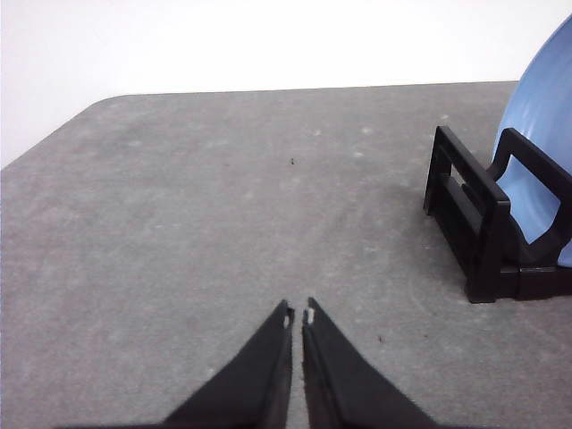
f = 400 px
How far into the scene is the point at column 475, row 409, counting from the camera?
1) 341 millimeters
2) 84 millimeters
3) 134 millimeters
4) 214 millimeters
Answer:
4) 214 millimeters
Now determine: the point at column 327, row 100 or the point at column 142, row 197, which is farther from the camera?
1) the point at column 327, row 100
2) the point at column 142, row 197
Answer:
1) the point at column 327, row 100
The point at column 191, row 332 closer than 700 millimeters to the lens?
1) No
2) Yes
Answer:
2) Yes
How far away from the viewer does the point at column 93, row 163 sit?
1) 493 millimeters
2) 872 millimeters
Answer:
1) 493 millimeters
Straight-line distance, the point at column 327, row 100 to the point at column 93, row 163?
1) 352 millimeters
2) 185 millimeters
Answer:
1) 352 millimeters
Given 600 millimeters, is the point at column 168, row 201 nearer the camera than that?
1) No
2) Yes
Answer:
2) Yes
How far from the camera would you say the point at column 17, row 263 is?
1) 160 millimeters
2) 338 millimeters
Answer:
2) 338 millimeters
